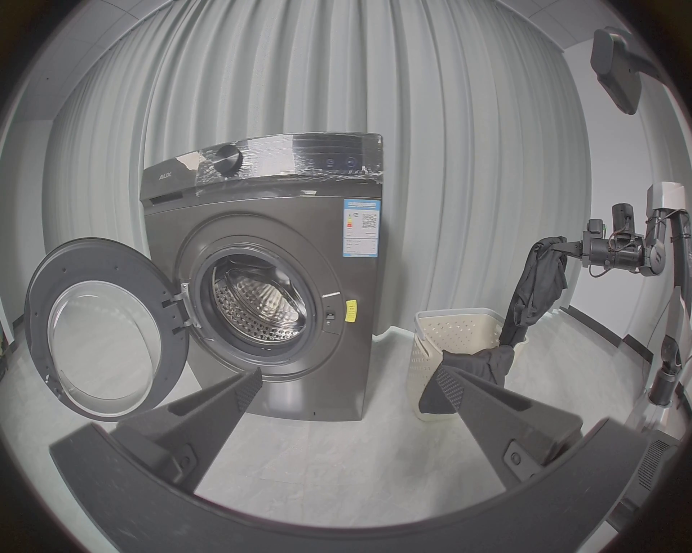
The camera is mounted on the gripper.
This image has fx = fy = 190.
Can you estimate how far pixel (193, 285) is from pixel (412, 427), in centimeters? 85.0 cm
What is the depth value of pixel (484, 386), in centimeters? 6.4 cm
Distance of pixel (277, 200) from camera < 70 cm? Yes
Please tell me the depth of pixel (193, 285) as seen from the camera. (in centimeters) 39.8 cm
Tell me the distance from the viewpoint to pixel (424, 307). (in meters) 1.032 m
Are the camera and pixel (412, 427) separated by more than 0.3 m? Yes
